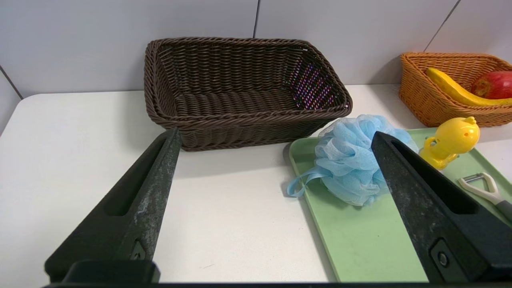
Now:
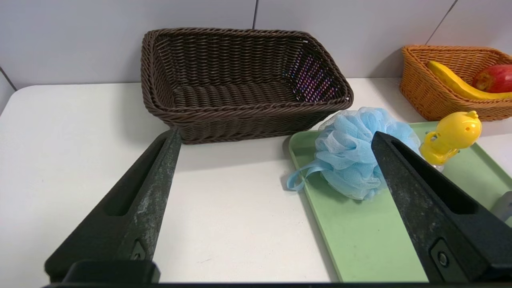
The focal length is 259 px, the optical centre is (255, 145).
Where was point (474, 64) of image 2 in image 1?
[472, 71]
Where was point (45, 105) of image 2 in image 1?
[50, 113]
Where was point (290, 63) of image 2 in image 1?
[290, 71]
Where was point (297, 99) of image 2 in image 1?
[297, 106]
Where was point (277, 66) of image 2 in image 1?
[278, 74]
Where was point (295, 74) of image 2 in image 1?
[295, 81]
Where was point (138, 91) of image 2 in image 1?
[141, 100]
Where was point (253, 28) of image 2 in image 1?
[254, 37]
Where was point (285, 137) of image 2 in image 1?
[286, 144]
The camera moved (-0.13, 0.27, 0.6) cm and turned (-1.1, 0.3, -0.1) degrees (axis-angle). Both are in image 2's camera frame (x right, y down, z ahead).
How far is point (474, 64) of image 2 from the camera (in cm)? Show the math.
In image 1: (472, 71)
Lens distortion: small
With the camera's turn undone = (472, 71) rotated by (1.1, -0.3, 0.1) degrees = (471, 66)
Parallax in x = 471 - 474 = -3 px, too small to triangulate
Depth by eye ≈ 63.2 cm
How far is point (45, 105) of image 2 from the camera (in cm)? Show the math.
In image 1: (50, 113)
Lens distortion: small
With the camera's turn undone = (50, 113) rotated by (1.1, -0.3, 0.1) degrees = (47, 107)
Parallax in x = 47 - 45 = 2 px, too small to triangulate
Depth by eye ≈ 41.2 cm
